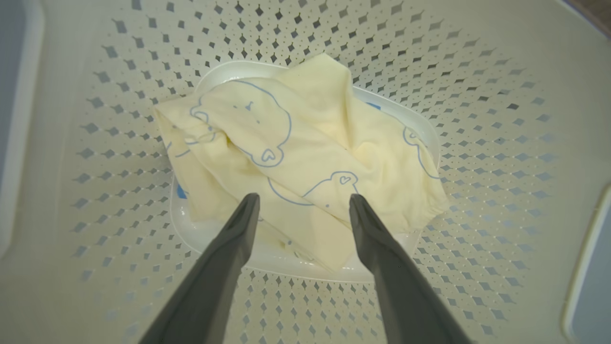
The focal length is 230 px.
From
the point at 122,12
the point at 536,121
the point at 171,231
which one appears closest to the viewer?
the point at 122,12

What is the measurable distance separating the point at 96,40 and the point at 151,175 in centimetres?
10.0

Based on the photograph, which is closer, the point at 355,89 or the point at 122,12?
the point at 122,12

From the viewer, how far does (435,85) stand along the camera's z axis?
182 millimetres

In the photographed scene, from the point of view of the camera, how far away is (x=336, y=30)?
15.4 centimetres

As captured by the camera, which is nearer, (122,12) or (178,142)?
(122,12)

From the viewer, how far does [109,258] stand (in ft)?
0.454

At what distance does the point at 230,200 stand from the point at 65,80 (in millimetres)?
126

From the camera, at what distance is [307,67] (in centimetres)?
19.1

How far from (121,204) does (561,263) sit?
0.281 m

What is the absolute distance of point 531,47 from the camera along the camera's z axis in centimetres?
11.9

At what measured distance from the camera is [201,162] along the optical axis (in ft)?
0.571

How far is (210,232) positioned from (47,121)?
14.8cm

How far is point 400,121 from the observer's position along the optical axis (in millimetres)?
229

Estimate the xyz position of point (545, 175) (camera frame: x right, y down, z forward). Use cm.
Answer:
(16.3, 0.7, 15.3)

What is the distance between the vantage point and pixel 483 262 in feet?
0.586

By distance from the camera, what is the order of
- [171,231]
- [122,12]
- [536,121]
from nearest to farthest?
[122,12]
[536,121]
[171,231]

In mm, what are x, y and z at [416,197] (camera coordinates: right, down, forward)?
(104, 30, 219)

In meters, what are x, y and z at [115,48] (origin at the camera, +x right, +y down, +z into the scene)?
(-0.094, -0.058, 0.112)

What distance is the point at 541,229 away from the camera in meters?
0.151

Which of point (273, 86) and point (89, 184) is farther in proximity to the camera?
point (273, 86)

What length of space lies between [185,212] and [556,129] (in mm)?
286

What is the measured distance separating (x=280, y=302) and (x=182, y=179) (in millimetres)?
127
